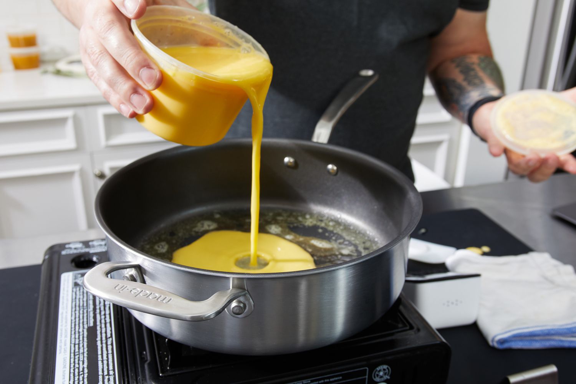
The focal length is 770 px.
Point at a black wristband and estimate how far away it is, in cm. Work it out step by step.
Pixel: (475, 109)
Endpoints: (469, 126), (488, 96)
Size in the image = √((488 - 469)² + (126 - 96)²) = 36 px
Actual size ≈ 4.7 cm
Depth = focal length · actual size / size in the image = 770 · 4.7 / 36 = 100.5 cm
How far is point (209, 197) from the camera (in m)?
0.848
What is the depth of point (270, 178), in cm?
84.7
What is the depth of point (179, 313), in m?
0.529
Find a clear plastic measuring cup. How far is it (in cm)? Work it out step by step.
Pixel: (186, 84)
Endpoints: (181, 7), (200, 145)
Size in the image = √((200 - 181)² + (145 - 7)²) = 139 px
Actual size ≈ 11.8 cm
Depth = focal length · actual size / size in the image = 770 · 11.8 / 139 = 65.4 cm
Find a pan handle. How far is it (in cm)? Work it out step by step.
Pixel: (156, 296)
Endpoints: (83, 281), (247, 314)
Size in the image = √((247 - 83)² + (314 - 281)²) = 167 px
Actual size ≈ 11.7 cm
Depth = focal length · actual size / size in the image = 770 · 11.7 / 167 = 53.9 cm
